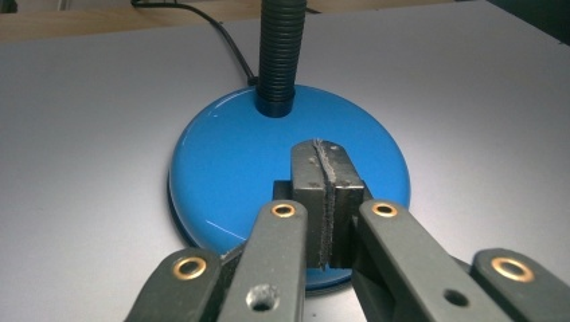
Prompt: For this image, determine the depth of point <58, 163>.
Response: The depth is 175mm.

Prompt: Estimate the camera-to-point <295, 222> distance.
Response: Estimated at 67mm.

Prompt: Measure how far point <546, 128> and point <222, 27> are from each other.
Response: Straight line: 307mm.

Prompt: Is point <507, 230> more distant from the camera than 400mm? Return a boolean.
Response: False

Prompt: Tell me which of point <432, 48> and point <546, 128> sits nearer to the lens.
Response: Point <546, 128> sits closer.

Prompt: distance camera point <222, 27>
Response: It's 286mm away.

